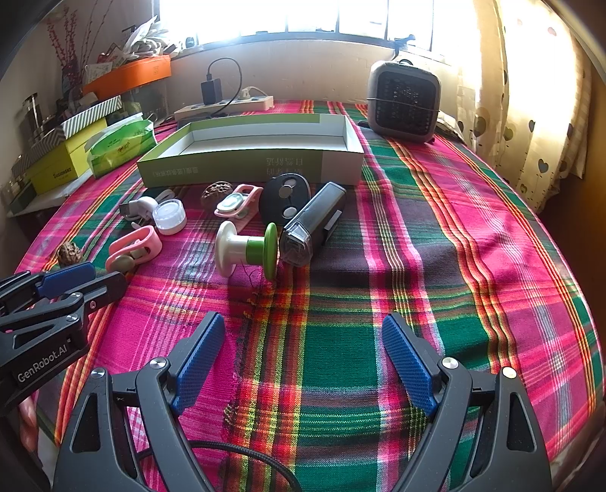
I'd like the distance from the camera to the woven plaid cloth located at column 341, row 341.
That's 4.5 in.

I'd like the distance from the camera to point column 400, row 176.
That's 9.1 in.

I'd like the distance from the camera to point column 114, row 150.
That's 10.7 in.

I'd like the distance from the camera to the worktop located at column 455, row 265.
That's 5.7 in.

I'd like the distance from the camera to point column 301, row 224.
That's 5.4 in.

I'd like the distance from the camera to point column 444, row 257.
That's 5.8 in.

